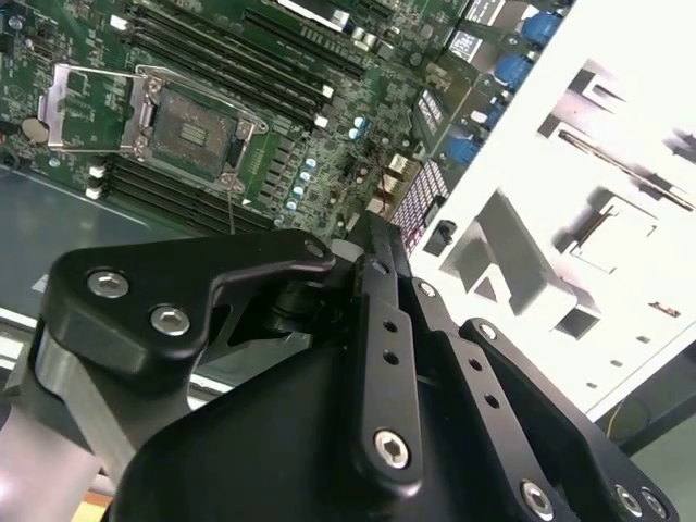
### From the camera's point of view, is the surface at x=153, y=159 more than 18 cm away? Reply YES or NO.
YES

### From the camera's point of view, is the surface at x=144, y=163 more than 80 cm away? Reply YES or NO.
NO

### From the camera's point of view, is the surface at x=145, y=151 more than 80 cm away? Reply YES or NO.
NO

### From the camera's point of view, is the surface at x=96, y=114 more than 60 cm away? Reply YES or NO.
NO

